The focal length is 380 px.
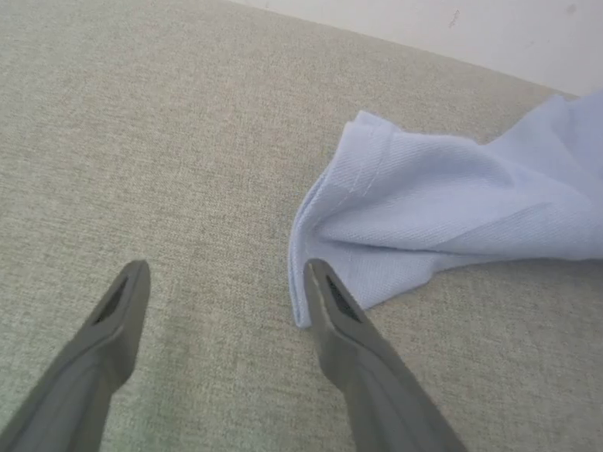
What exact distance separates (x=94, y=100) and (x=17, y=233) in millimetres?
89

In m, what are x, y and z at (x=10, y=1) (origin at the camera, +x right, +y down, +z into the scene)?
(-0.211, -0.166, 0.248)

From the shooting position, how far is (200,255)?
0.467 ft

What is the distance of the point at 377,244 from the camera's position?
0.157 m

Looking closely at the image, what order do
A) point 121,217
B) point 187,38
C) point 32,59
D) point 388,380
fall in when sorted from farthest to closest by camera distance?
point 187,38
point 32,59
point 121,217
point 388,380

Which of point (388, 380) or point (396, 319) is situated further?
point (396, 319)

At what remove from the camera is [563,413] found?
0.145 m

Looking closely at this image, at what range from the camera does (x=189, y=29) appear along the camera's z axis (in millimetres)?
262

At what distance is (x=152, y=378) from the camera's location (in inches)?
4.47

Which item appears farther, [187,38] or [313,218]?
[187,38]

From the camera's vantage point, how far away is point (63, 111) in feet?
0.572

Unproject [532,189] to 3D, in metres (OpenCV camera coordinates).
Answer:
(0.094, -0.015, 0.170)

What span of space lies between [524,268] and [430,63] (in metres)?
0.206

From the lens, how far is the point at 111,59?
0.702 ft

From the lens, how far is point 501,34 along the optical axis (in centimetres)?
51.4

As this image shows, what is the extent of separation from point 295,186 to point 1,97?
0.511 ft

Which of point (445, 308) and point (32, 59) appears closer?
point (445, 308)

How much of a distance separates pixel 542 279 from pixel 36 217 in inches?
8.47

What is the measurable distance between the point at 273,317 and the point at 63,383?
0.081m

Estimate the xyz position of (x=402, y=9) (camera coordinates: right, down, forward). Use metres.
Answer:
(0.123, -0.267, 0.497)

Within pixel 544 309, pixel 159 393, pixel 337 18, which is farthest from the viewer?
pixel 337 18

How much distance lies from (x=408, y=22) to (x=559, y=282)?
43.1 centimetres

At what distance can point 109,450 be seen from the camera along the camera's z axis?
0.100 m
